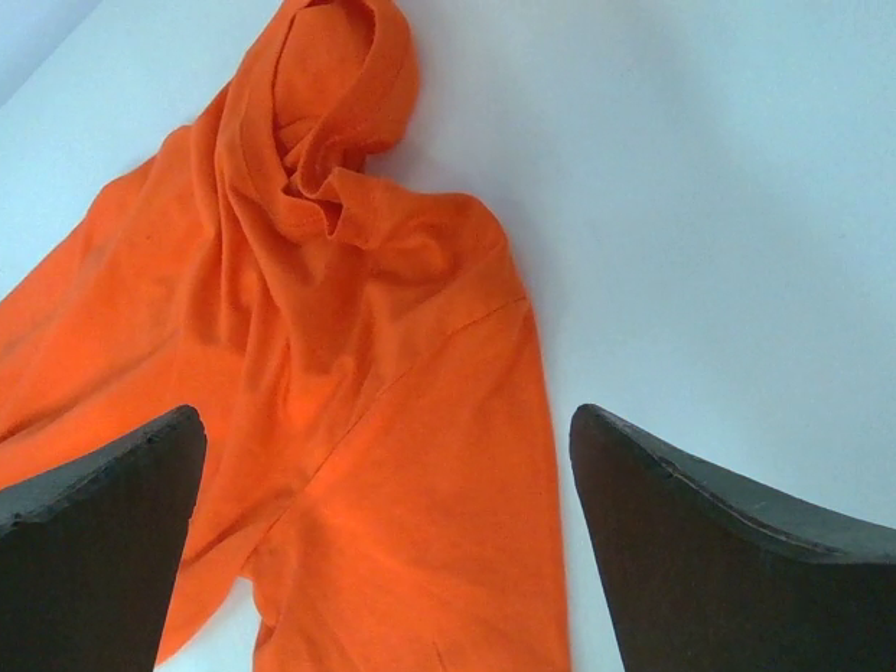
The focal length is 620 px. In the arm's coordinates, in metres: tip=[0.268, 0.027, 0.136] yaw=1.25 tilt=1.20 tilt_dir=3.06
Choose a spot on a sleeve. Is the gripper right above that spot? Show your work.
Sleeve: pixel (420, 564)
Where the gripper would land: (550, 454)
Offset right in the image ≈ -0.062 m
Offset up in the image ≈ -0.045 m
Image right, in the arm's axes = (cos(yaw), sin(yaw)) = (cos(1.25), sin(1.25)) = (0.315, 0.949)
Image up, in the arm's axes = (-sin(yaw), cos(yaw)) = (-0.949, 0.315)
Move = offset right × image right + offset up × image up = -0.062 × (0.315, 0.949) + (-0.045) × (-0.949, 0.315) = (0.023, -0.073) m
New position = tip + move = (0.268, 0.027) + (0.023, -0.073) = (0.291, -0.046) m
Distance to move = √(0.023² + (-0.073)²) = 0.077 m
Lined up (within 0.02 m)? 0.077 ≥ 0.02, so no
